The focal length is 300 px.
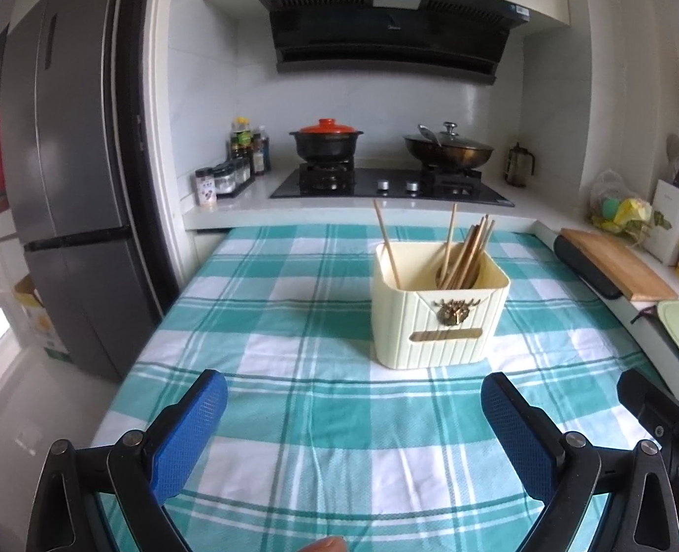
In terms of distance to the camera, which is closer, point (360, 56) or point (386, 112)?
point (360, 56)

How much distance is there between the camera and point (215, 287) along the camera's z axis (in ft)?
1.84

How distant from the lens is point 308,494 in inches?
9.38

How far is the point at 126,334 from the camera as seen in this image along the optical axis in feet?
3.15

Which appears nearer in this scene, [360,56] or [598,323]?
[598,323]

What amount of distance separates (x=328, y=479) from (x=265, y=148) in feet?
3.94

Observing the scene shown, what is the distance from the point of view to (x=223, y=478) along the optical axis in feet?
0.81

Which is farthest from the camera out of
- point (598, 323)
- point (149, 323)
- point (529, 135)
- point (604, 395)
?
point (529, 135)

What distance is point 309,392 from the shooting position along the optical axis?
352mm

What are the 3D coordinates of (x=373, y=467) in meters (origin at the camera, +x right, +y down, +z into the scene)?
(0.033, 0.194, 0.264)

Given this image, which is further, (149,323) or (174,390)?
(149,323)

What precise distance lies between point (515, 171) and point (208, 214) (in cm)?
119.6

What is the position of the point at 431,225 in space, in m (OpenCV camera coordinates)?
(0.244, -0.134, 0.777)

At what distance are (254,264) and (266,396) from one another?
1.150 ft

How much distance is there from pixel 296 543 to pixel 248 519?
0.171 ft

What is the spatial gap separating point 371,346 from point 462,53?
114.7cm

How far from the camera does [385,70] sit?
3.440 ft

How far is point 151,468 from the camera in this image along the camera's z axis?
0.189ft

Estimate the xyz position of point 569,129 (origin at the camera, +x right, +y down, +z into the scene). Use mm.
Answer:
(806, -534, 755)

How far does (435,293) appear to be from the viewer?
32.0 centimetres

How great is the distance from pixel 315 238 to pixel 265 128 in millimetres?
758

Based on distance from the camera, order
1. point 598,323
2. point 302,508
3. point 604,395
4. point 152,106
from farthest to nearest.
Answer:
point 152,106 > point 598,323 > point 604,395 > point 302,508

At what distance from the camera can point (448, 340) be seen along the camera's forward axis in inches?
14.04
